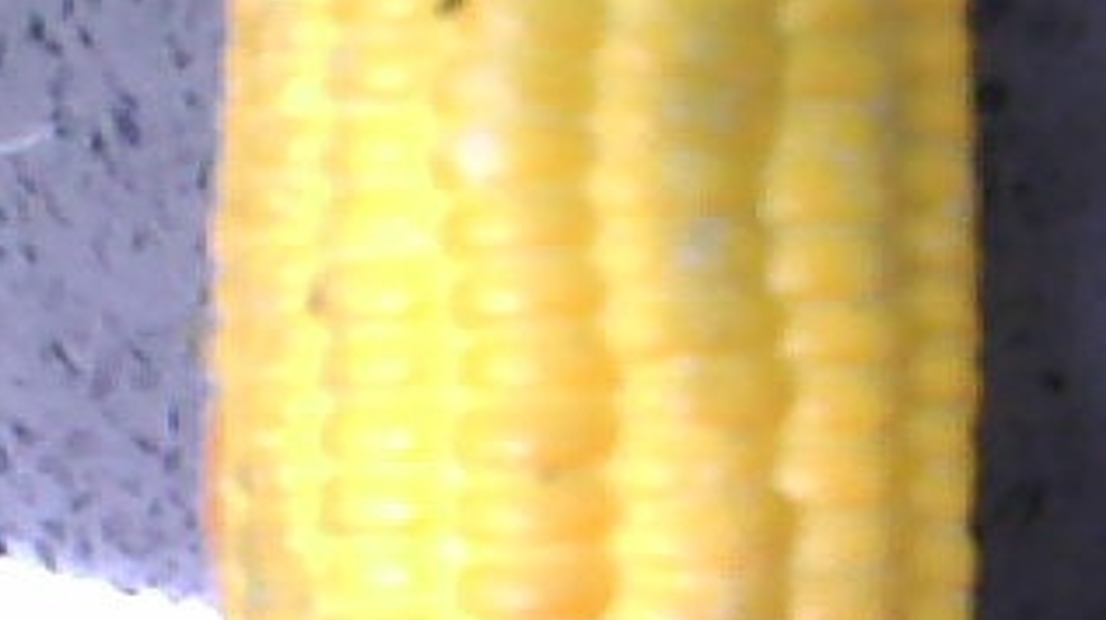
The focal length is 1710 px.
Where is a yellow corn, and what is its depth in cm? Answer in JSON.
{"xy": [600, 260], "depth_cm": 8.4}
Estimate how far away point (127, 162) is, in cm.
14.4
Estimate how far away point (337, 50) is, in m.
0.090
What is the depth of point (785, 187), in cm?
8.6
